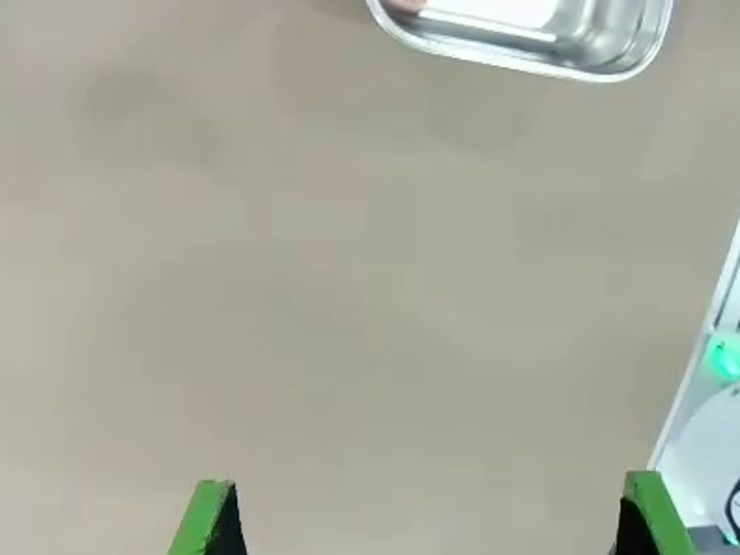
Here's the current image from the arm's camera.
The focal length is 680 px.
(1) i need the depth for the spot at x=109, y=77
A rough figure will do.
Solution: The estimated depth of the spot at x=109, y=77 from the camera is 0.28 metres.
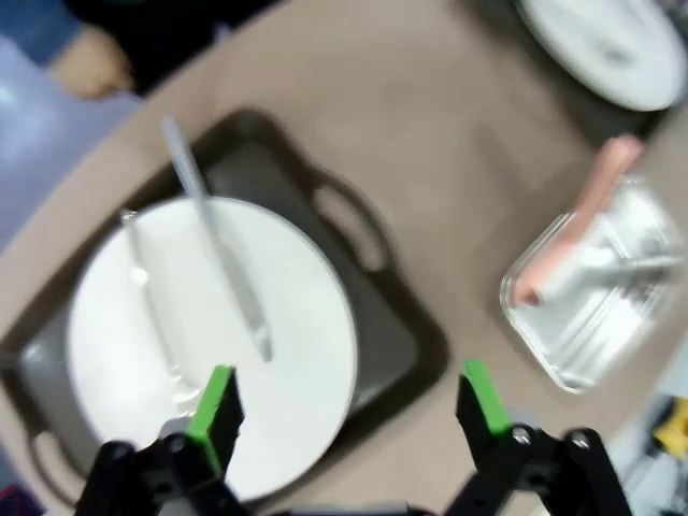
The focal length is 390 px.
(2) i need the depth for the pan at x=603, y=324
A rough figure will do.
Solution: The estimated depth of the pan at x=603, y=324 from the camera is 0.32 metres.
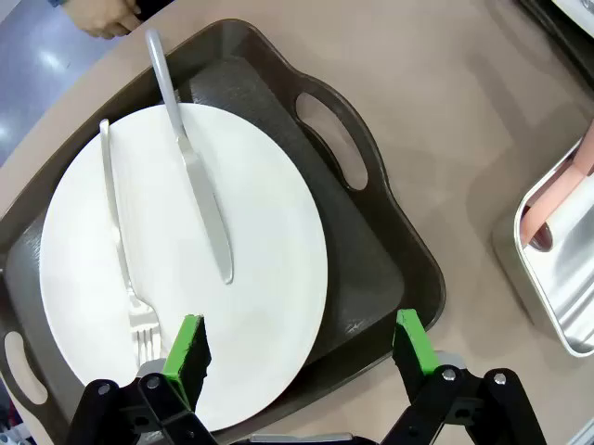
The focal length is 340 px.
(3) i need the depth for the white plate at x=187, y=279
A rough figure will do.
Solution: The estimated depth of the white plate at x=187, y=279 from the camera is 0.24 metres.
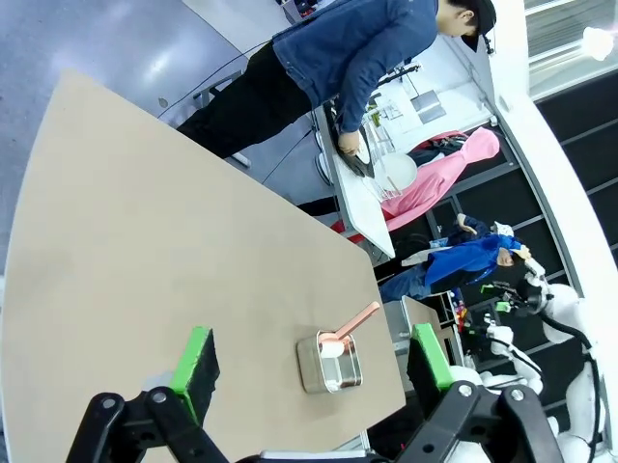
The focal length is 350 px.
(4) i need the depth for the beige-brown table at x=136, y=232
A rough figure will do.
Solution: The estimated depth of the beige-brown table at x=136, y=232 from the camera is 0.43 metres.
